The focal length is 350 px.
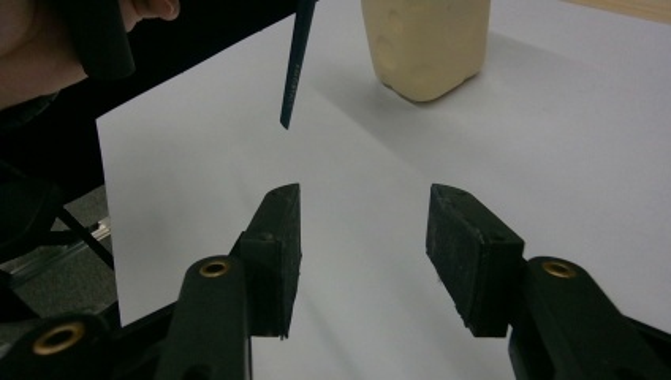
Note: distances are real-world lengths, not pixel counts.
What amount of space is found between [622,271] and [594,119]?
0.120 meters

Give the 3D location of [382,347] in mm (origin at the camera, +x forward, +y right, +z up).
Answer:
(187, 26, -86)

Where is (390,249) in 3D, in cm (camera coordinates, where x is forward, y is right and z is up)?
(22.4, 3.6, -3.9)

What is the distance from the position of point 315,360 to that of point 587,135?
23.5cm

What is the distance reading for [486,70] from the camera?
31.1 cm

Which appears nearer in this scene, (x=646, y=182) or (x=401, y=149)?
(x=646, y=182)

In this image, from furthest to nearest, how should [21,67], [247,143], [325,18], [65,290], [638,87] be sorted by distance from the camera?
[65,290], [325,18], [247,143], [638,87], [21,67]

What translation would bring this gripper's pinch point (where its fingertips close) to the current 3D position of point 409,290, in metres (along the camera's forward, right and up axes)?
(0.091, 0.035, -0.053)

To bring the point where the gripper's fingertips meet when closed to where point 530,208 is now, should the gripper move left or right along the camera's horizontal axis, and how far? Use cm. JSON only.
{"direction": "right", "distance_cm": 11.5}

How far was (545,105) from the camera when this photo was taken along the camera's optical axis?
267mm

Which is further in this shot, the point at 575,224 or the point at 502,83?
the point at 502,83

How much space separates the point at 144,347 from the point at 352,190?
20.6 centimetres

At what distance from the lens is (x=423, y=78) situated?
10.84 inches

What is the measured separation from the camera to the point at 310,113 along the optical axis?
1.112ft

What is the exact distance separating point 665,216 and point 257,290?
233 mm

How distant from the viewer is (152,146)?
1.228ft

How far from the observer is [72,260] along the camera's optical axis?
1381mm

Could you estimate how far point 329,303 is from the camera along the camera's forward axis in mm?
211

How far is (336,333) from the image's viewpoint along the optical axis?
0.198 m

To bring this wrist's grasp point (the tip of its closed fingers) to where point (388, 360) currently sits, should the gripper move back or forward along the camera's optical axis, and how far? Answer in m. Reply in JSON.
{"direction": "forward", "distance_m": 0.070}

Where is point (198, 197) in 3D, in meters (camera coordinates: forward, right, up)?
(0.304, -0.120, -0.007)

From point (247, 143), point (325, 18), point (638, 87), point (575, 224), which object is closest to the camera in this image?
point (575, 224)

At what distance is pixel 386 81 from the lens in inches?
12.45

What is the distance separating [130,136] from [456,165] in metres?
0.362

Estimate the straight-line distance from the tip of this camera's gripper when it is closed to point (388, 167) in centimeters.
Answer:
16.1

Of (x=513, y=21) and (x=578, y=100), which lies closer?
(x=578, y=100)

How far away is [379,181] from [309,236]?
0.067 meters
